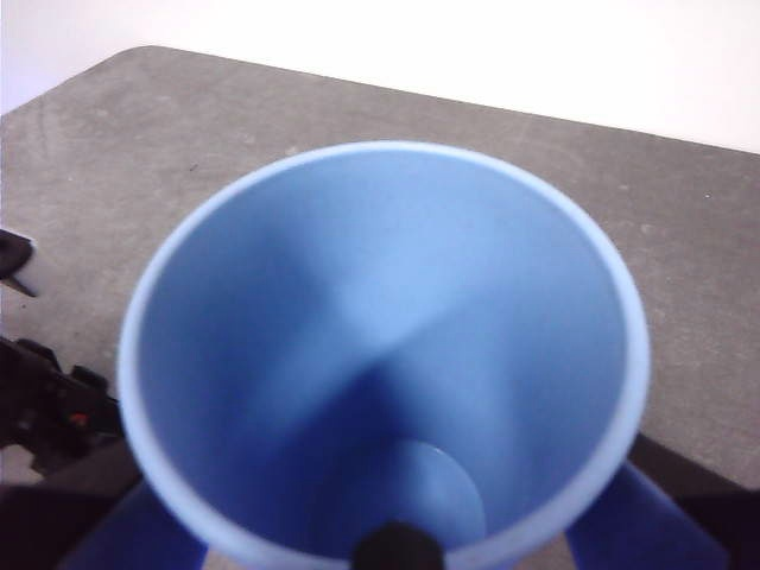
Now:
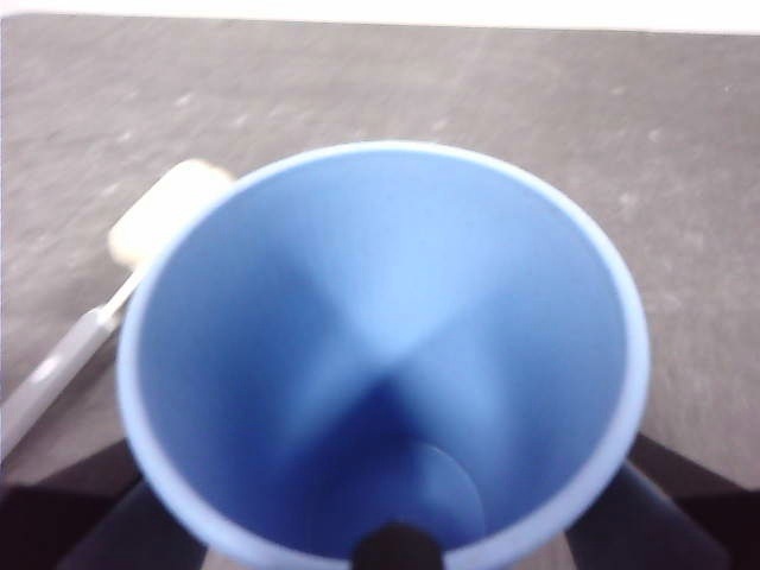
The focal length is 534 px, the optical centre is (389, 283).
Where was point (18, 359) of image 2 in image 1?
hidden
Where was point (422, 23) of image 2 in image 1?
[479, 103]
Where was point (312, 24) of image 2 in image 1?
[391, 91]
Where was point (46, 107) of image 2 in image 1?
[185, 141]
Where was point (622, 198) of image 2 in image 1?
hidden
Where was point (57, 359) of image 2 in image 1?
hidden
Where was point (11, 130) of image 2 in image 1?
[159, 157]
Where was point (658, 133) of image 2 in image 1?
[649, 227]
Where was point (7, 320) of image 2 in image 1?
hidden
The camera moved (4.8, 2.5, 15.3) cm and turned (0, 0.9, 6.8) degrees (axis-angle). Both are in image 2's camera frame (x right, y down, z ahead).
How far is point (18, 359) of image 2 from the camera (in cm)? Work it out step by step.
Same point in image 1: hidden, so can't triangulate
Depth by eye ≈ 30.5 cm
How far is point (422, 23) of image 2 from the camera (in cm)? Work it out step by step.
Same point in image 1: (479, 103)
Lens distortion: small
Corrected for the turn = (479, 103) rotated by (0, -0.9, -6.8) degrees = (449, 95)
Shift in y = 95 - 23 = 72 px
Pixels from centre = 95 - 283 = -188 px
Depth = (focal length · move down - pixels from centre · move ahead) / shift = (534 · 2.5 - (-188) · 15.3) / 72 = (1335 - (-2876.4)) / 72 = 4211.4 / 72 = 58.5 cm
